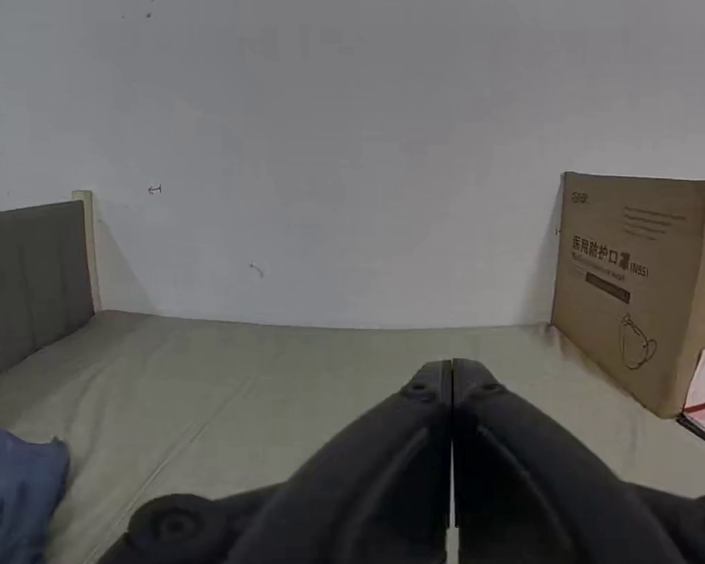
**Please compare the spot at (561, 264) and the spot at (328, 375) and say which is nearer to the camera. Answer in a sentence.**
Measured from the camera, the closer of the spot at (561, 264) and the spot at (328, 375) is the spot at (328, 375).

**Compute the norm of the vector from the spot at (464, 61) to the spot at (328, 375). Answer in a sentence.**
The real-world distance between the spot at (464, 61) and the spot at (328, 375) is approximately 35.7 inches.

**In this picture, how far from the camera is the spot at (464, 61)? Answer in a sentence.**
Along the camera's viewing axis, the spot at (464, 61) is 37.6 inches out.

